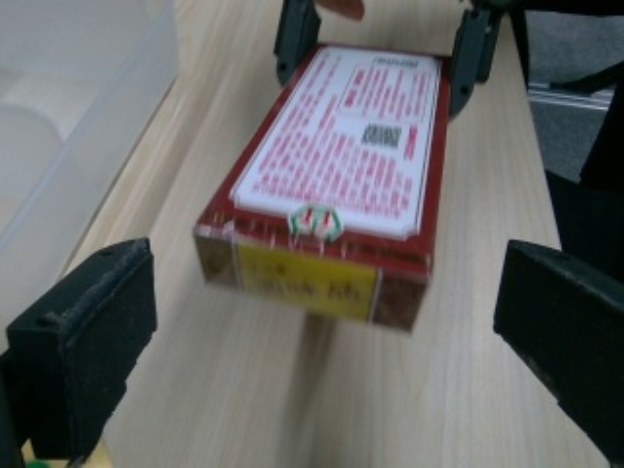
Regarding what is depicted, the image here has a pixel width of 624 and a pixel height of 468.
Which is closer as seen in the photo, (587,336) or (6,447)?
(6,447)

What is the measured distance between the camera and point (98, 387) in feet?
0.22

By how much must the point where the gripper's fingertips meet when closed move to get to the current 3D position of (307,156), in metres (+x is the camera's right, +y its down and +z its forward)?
(-0.005, -0.029, 0.011)

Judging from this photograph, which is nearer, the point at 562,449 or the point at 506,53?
the point at 562,449

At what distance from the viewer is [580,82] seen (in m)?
1.35

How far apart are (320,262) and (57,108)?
0.24 metres

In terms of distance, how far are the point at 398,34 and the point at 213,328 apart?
0.852 feet

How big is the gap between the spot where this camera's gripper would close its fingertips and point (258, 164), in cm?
3.4

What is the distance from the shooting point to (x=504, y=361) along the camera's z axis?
0.580ft

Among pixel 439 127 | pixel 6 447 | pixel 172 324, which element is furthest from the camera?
pixel 172 324

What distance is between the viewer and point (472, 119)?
0.27m

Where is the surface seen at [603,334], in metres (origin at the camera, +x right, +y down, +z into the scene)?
(0.046, 0.016, 0.070)

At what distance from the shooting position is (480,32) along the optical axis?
15.0 centimetres

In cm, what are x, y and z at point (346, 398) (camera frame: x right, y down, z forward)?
(1.3, 6.4, 16.4)

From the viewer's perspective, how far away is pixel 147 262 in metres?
0.09

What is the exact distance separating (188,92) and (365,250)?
0.21 meters

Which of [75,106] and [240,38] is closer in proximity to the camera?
[75,106]

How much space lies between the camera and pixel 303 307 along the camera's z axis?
0.11 m

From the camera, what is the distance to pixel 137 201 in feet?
0.70

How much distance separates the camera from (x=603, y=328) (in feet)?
0.23

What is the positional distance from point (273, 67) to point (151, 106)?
92 mm

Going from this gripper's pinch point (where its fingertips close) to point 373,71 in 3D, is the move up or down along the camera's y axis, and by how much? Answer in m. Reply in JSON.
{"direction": "up", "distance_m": 0.067}

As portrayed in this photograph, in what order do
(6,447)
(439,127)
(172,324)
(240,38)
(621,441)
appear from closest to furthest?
(6,447)
(621,441)
(439,127)
(172,324)
(240,38)

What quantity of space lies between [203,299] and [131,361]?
0.349 ft

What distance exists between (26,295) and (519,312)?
0.17 m

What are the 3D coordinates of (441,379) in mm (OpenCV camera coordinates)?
(51, 58, 171)

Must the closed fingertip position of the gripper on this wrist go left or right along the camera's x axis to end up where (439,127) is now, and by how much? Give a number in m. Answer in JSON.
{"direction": "right", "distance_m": 0.036}
